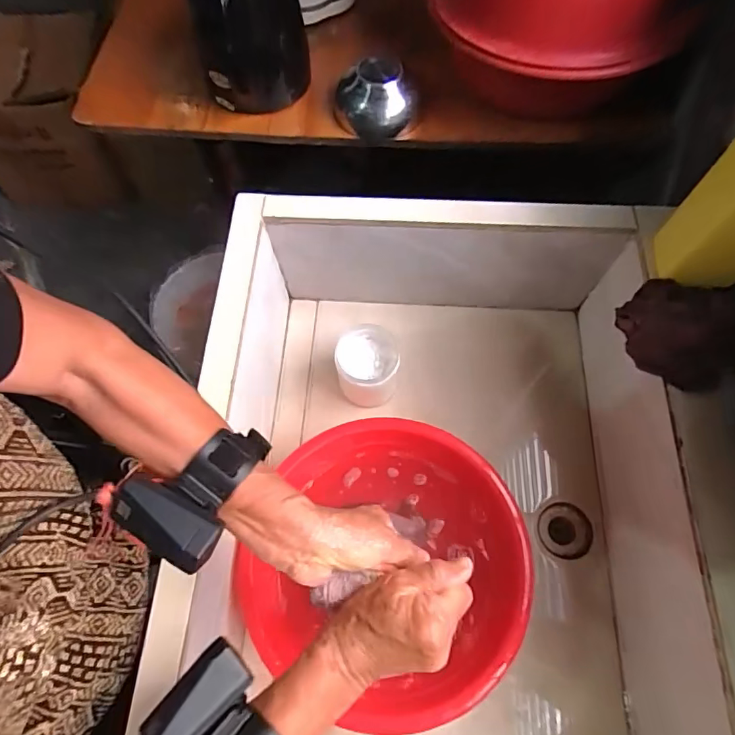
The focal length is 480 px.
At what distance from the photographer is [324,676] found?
1.054ft

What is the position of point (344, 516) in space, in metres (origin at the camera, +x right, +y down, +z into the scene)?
(-0.017, 0.107, 0.347)

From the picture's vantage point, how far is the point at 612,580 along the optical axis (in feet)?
1.916

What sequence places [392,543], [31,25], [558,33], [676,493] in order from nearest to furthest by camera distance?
[392,543]
[676,493]
[558,33]
[31,25]

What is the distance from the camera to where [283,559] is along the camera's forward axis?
34.0cm

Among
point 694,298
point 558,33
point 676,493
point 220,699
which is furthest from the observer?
point 558,33

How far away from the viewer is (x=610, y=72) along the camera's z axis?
21.89 inches

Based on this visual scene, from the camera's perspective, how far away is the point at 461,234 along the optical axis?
1.954 ft

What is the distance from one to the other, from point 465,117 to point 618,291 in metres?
0.329

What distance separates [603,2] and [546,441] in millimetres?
547

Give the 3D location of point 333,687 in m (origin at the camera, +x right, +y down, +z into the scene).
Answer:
(-0.023, 0.214, 0.324)

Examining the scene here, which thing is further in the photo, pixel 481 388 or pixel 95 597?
pixel 481 388

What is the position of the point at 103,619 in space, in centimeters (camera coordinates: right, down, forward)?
(-20.3, 19.3, 37.0)

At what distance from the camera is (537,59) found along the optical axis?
53.9cm

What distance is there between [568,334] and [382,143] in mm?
380

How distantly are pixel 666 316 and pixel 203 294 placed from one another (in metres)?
0.971

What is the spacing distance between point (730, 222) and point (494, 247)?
240mm

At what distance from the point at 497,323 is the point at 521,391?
109 millimetres

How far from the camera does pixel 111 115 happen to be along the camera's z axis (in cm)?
66.1

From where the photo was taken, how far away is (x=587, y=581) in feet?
1.972

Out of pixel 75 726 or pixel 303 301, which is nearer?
pixel 75 726

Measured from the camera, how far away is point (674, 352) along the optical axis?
0.486m

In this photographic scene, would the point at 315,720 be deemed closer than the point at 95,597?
Yes
